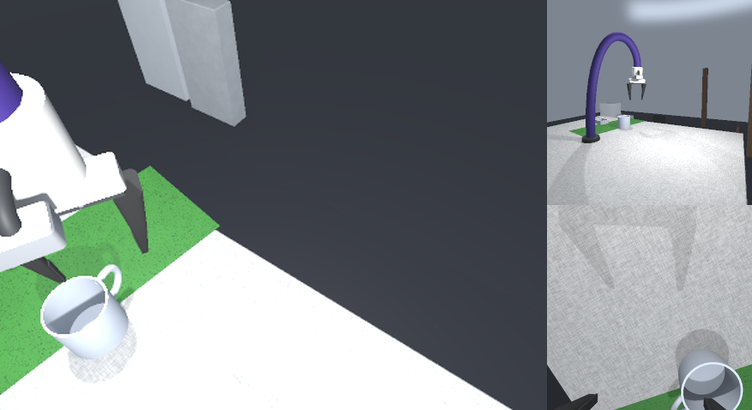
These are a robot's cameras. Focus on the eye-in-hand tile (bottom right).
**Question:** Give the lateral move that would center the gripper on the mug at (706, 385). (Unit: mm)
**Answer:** 74 mm to the right

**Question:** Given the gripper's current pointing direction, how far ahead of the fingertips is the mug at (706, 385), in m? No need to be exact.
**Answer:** 0.19 m

